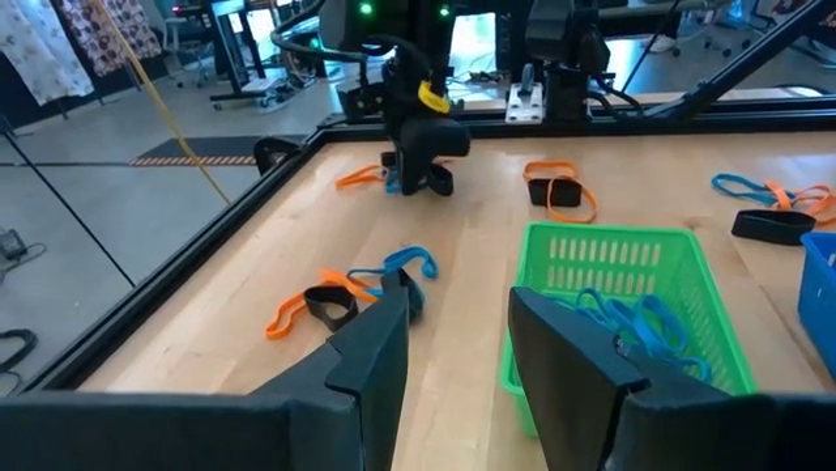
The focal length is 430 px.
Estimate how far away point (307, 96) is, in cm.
402.1
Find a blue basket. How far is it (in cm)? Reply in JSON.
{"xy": [817, 300], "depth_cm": 25.8}
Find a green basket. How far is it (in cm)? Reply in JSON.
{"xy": [634, 262], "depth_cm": 30.5}
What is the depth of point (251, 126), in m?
3.44
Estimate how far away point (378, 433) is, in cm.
7.0
